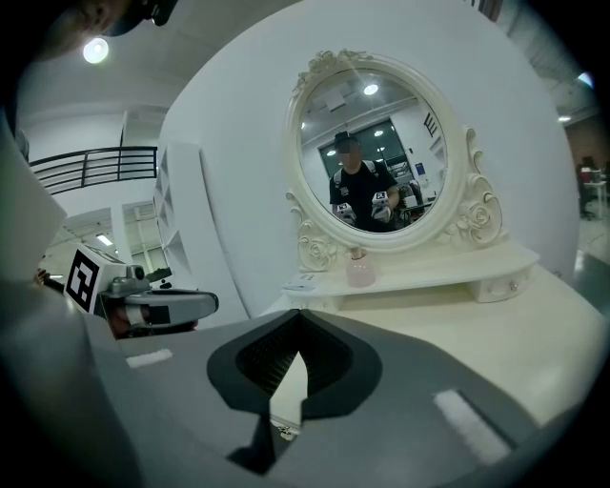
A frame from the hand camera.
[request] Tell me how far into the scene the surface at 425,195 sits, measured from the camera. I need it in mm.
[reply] Its depth is about 324 mm.
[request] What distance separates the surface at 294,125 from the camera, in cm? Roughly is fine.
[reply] 42 cm.
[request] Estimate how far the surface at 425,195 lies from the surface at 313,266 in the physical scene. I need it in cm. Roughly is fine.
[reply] Around 42 cm.
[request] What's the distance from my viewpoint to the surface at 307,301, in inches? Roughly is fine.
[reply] Maybe 17 in.
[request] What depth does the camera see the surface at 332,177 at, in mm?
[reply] Roughly 442 mm.
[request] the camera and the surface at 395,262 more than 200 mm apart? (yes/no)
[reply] yes
